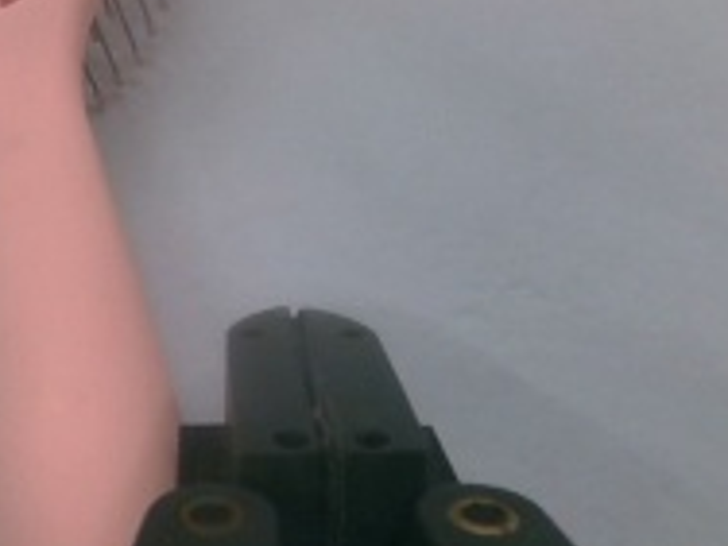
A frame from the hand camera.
Query: What distance is the pink hairbrush at (40, 342) from the camera at? Use a full sentence.
Result: The distance from the camera to the pink hairbrush at (40, 342) comes out to 85 millimeters.
Query: Measure the straight-line distance from the pink hairbrush at (40, 342) to the spot at pixel (613, 234). Use a full sentence.
Result: The vector from the pink hairbrush at (40, 342) to the spot at pixel (613, 234) has a length of 93 millimeters.
Query: Depth to the spot at pixel (261, 396), please. Use a full sentence.
Result: The spot at pixel (261, 396) lies at roughly 86 millimeters from the camera.
Query: Could you figure out which of the spot at pixel (36, 478) and the spot at pixel (687, 296) is farther away? Use a full sentence.
Result: Between the spot at pixel (36, 478) and the spot at pixel (687, 296), the more distant from the lens is the spot at pixel (687, 296).
Query: Measure the straight-line distance from the spot at pixel (315, 67) to the spot at pixel (261, 396). Use a full sentence.
Result: Taking depth into account, the spot at pixel (315, 67) and the spot at pixel (261, 396) are 86 millimeters apart.
